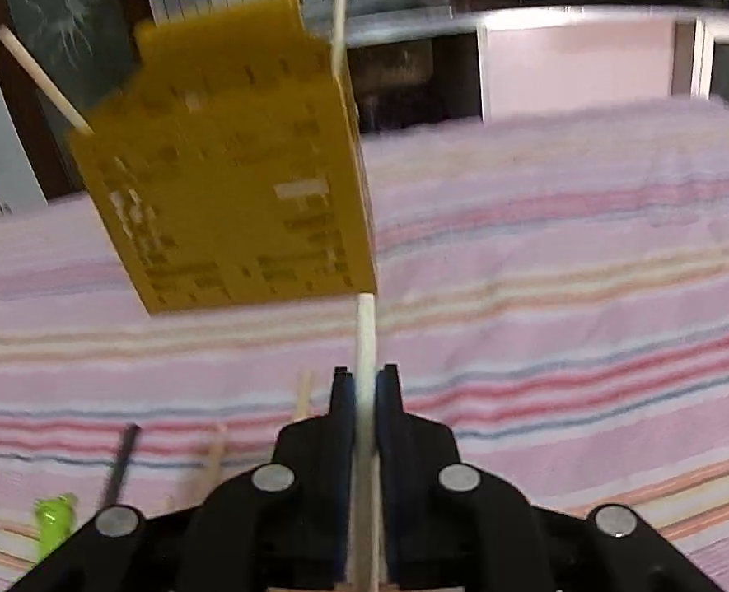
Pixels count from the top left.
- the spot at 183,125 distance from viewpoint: 227 mm.
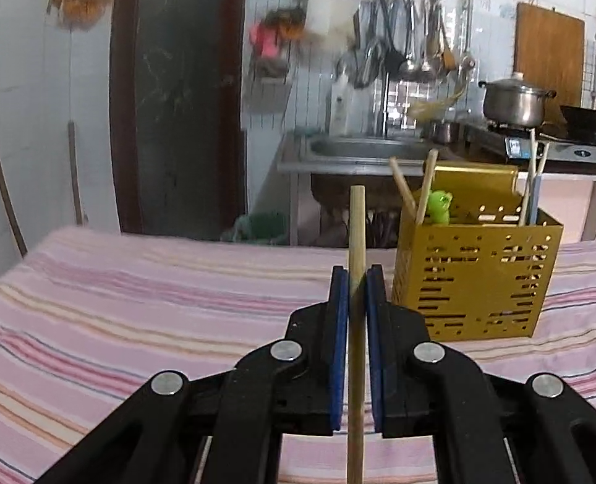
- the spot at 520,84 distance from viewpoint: 1098 mm.
